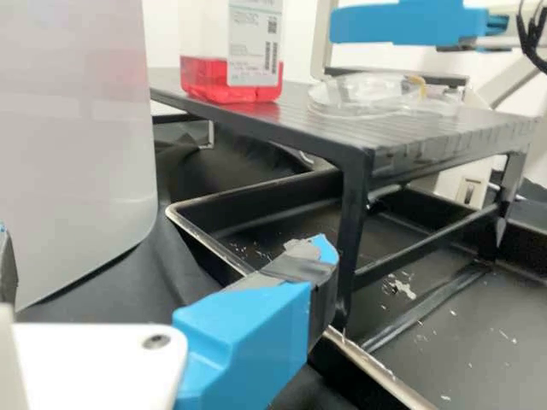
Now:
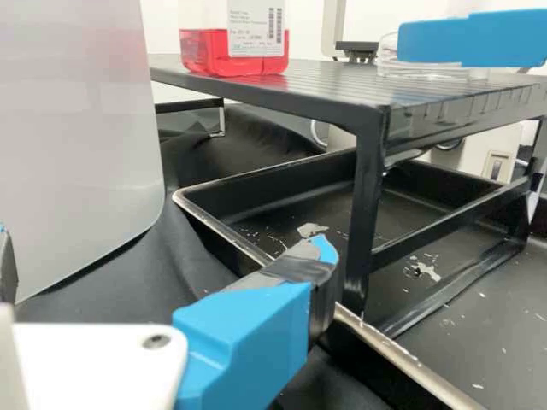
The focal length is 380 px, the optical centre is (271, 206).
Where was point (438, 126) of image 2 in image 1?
[416, 164]
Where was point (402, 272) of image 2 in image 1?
[381, 290]
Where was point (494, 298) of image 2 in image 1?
[463, 316]
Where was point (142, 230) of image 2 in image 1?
[134, 243]
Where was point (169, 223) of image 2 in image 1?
[161, 237]
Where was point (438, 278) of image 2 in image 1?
[414, 295]
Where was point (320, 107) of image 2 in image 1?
[310, 141]
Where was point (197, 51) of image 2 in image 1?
[197, 78]
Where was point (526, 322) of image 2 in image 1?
[491, 339]
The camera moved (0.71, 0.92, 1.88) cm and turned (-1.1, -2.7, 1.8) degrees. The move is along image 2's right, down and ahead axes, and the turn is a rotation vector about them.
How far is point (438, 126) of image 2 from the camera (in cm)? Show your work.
Match in image 1: (416, 164)
Lens distortion: small
With the camera's turn undone = (416, 164) rotated by (1.1, 2.7, -1.8) degrees = (436, 151)
Disparity in y = 151 - 126 = 25 px
Pixels from centre = 151 - 206 = -55 px
Depth = (focal length * move down - pixels from centre * move ahead) / disparity = (380 * 0.92 - (-55) * 1.88) / 25 = (349.6 - (-103.4)) / 25 = 453 / 25 = 18.1 cm
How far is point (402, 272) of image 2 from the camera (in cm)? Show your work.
Match in image 1: (381, 290)
Lens distortion: small
With the camera's turn undone = (381, 290) rotated by (1.1, 2.7, -1.8) degrees = (403, 280)
Disparity in y = 280 - 272 = 8 px, too small to triangulate
Estimated depth: about 30.7 cm
